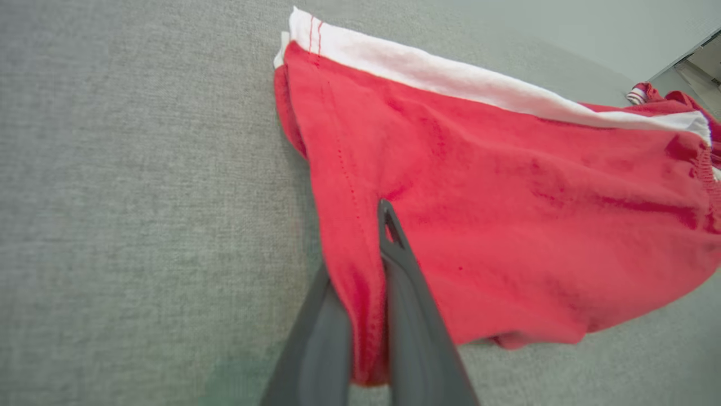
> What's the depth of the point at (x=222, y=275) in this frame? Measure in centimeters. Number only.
9.7
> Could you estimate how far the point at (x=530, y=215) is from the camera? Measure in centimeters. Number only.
14.9
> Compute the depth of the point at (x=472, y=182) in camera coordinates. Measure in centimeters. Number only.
14.1
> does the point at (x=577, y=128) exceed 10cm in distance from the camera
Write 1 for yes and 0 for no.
1
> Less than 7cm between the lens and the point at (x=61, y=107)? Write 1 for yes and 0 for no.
0
